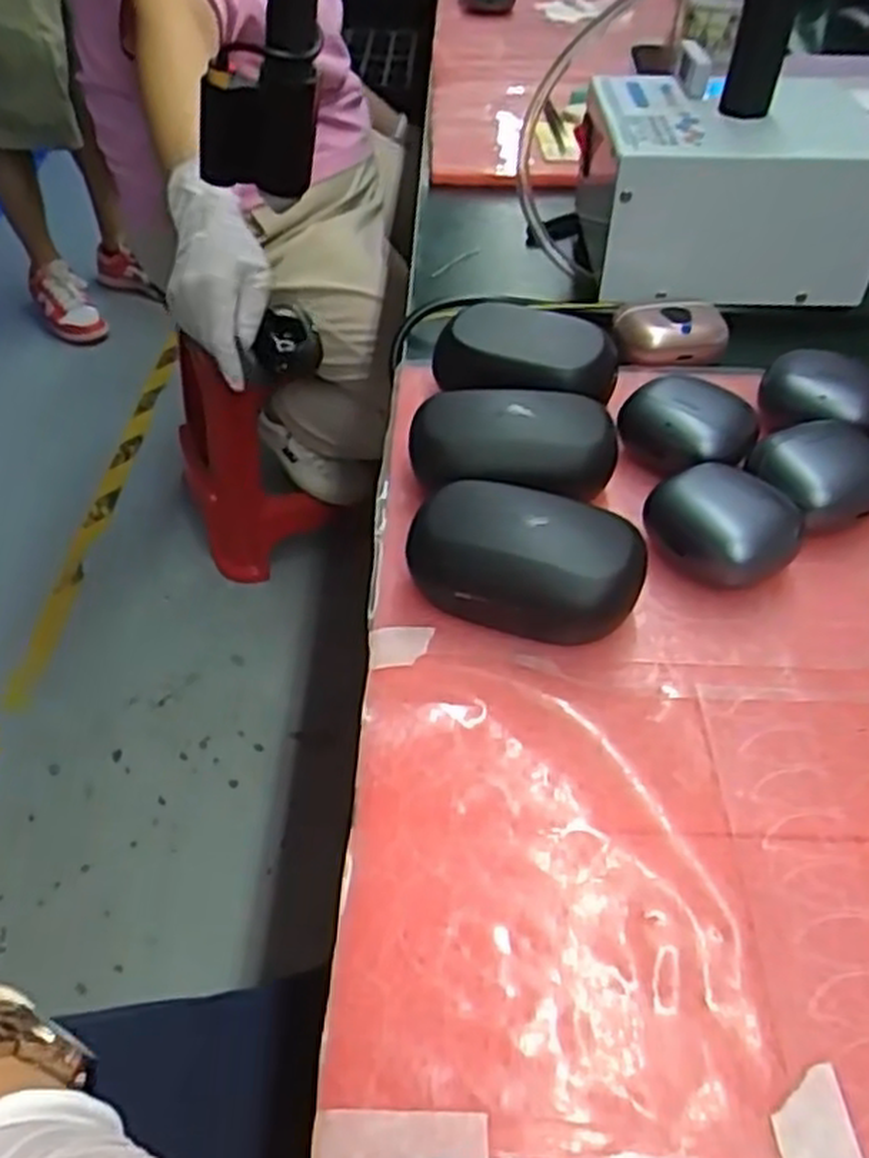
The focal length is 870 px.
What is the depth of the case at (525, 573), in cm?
32.7
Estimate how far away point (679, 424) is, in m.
0.380
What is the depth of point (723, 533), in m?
0.334
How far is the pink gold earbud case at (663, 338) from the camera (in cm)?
46.8
